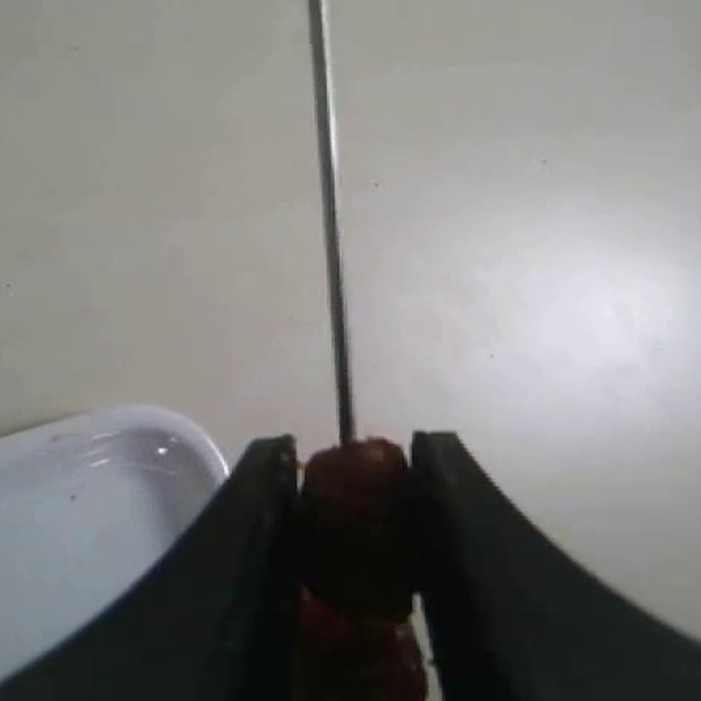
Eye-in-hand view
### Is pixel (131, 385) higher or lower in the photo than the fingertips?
higher

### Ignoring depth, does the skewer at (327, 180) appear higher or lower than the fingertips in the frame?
higher

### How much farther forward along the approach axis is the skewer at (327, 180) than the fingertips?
7.2 inches

